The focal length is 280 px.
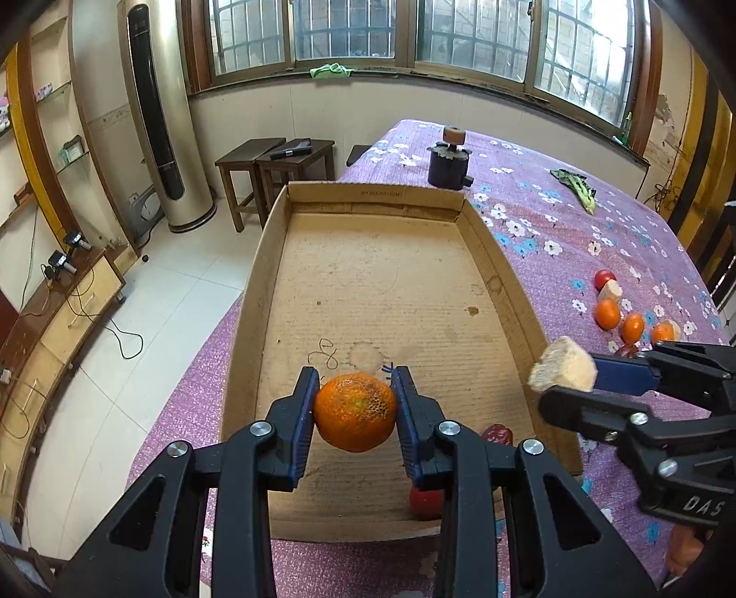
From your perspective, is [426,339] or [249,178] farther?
[249,178]

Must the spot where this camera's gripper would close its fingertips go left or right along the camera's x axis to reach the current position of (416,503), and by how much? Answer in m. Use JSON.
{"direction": "right", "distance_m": 0.032}

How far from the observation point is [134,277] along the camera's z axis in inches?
53.71

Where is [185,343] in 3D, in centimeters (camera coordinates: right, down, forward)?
(-74.5, 18.5, 108.5)

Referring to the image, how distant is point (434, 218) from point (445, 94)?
1156 mm

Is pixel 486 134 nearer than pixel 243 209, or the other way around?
pixel 486 134

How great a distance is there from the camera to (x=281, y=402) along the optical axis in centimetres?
9.4

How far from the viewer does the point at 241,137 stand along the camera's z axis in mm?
1467

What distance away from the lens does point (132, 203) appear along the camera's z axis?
1425 mm

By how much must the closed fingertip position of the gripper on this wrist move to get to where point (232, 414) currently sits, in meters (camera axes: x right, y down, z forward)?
(-0.066, 0.026, 0.006)

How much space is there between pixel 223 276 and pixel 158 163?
87.1 centimetres

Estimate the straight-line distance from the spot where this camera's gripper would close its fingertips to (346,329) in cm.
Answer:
8.0

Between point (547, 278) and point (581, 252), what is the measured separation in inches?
4.30

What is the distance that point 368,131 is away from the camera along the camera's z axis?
4.162 ft

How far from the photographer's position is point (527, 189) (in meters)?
0.406

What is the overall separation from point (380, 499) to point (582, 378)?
0.406ft

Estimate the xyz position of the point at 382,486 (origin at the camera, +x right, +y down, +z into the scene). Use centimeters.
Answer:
(1.6, 10.7, 13.9)

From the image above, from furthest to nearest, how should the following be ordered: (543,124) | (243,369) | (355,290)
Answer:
(543,124) > (355,290) > (243,369)

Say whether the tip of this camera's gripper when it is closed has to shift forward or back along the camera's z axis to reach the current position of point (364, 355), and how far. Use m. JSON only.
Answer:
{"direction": "forward", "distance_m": 0.064}

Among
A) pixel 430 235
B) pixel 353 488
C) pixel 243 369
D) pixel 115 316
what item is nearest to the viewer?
pixel 353 488

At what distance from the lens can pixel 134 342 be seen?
1.072 meters

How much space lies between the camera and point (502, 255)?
0.230 m

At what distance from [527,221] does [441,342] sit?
0.262 metres

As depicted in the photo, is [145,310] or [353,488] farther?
[145,310]

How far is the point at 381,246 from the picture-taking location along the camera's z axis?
0.274 meters

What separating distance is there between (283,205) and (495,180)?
36.7cm

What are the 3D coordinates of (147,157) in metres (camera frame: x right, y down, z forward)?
(-1.258, -0.880, 1.216)
